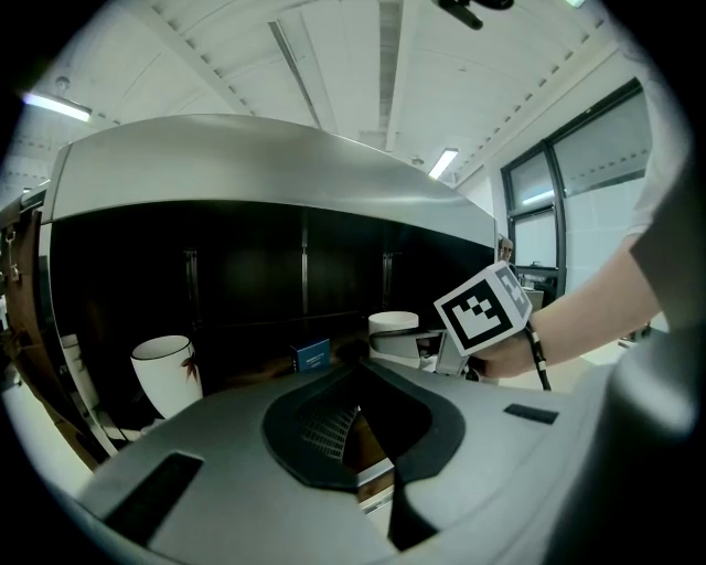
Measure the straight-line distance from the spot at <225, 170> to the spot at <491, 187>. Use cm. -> Roughly 342.7 cm.
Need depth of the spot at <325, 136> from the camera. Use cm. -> Roughly 11.9 cm.
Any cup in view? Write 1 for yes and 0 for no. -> 1
